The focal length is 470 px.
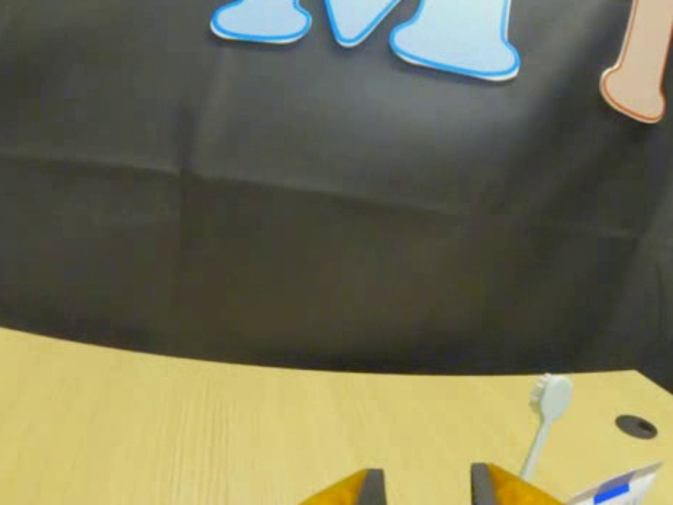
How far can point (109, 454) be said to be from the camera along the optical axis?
1.008ft

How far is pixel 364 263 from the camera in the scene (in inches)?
24.02

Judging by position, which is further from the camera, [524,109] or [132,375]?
[524,109]

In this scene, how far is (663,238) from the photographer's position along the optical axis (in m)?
0.66

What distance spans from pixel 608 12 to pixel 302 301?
0.69 metres

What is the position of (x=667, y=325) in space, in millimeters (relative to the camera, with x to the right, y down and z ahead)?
(624, 161, 710)

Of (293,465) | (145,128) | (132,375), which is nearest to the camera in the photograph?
(293,465)

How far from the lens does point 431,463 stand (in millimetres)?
373

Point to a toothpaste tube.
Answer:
[618,497]

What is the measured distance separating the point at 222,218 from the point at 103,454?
14.01 inches

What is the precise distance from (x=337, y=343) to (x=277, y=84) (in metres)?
0.40

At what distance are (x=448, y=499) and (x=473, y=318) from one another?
367mm

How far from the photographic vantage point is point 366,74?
555mm

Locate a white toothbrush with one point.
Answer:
(546,409)

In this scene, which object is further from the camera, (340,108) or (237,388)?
(340,108)

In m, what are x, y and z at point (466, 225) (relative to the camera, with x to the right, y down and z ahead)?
(0.175, -0.042, 0.610)

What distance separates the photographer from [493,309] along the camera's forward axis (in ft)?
2.13

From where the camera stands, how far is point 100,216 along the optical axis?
1.823 ft

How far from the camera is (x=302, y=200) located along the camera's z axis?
58.2 cm
